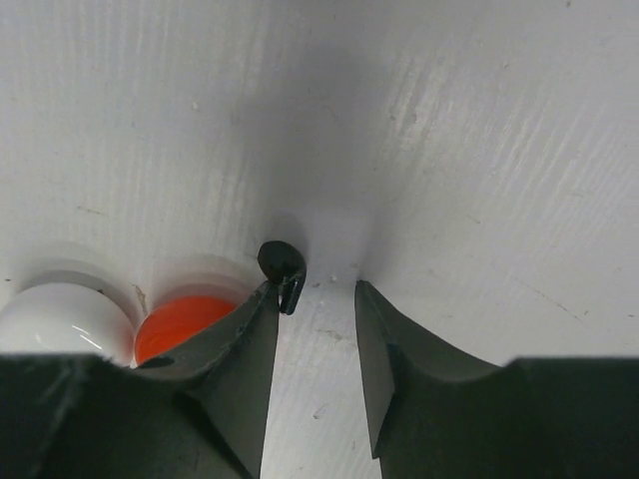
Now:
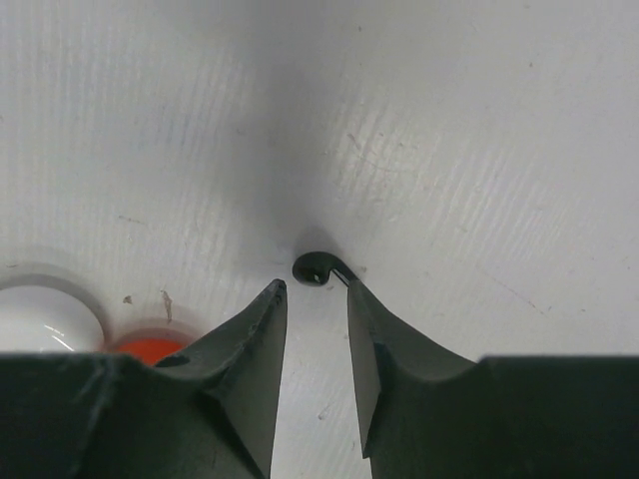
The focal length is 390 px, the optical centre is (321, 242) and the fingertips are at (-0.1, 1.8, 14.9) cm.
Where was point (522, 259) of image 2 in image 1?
[551, 255]
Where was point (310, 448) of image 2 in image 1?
[307, 445]
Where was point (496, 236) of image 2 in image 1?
[518, 227]
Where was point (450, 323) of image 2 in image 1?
[460, 326]
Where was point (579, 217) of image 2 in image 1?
[631, 203]
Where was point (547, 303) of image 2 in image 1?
[583, 307]
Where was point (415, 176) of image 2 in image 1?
[421, 157]
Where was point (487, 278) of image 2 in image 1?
[506, 277]
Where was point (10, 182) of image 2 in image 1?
out of view
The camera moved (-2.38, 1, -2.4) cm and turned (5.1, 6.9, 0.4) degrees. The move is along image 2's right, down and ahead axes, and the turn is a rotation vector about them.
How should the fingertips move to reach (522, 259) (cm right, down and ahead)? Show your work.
In image 1: (551, 255)
Lens distortion: small
Corrected for the turn = (551, 255) rotated by (-5.1, -6.9, -0.4) degrees = (493, 287)
Parallax in x = 493 − 522 = -29 px
Pixels from centre = 493 − 321 = 172 px
Depth = (focal length × move right − pixels from centre × move ahead) / parallax = (390 × (-2.38) − 172 × (-2.4)) / (-29) = (-928.2 − (-412.8)) / (-29) = -515.4 / (-29) = 17.8 cm
Right of the camera = (x − centre x) × depth / focal length = (522 − 321) × 17.8 / 390 = 9.2 cm
Down from the camera = (y − centre y) × depth / focal length = (259 − 242) × 17.8 / 390 = 0.8 cm
From the fingertips = (right, down, depth) − fingertips = (9.2, 0.8, 17.8) − (-0.1, 1.8, 14.9) = (9.3, -1.0, 2.9) cm
Between the fingers? no
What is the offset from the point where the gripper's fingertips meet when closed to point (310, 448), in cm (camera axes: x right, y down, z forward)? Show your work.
In image 1: (307, 445)
Lens distortion: small
Corrected for the turn = (307, 445) rotated by (-5.1, -6.9, -0.4) degrees = (259, 494)
Parallax in x = 259 − 310 = -51 px
Pixels from centre = 259 − 321 = -62 px
Depth = (focal length × move right − pixels from centre × move ahead) / parallax = (390 × (-2.38) − (-62) × (-2.4)) / (-51) = (-928.2 − 148.8) / (-51) = -1077 / (-51) = 21.1 cm
Right of the camera = (x − centre x) × depth / focal length = (310 − 321) × 21.1 / 390 = -0.6 cm
Down from the camera = (y − centre y) × depth / focal length = (448 − 242) × 21.1 / 390 = 11.1 cm
From the fingertips = (right, down, depth) − fingertips = (-0.6, 11.1, 21.1) − (-0.1, 1.8, 14.9) = (-0.5, 9.3, 6.2) cm
Between the fingers? no
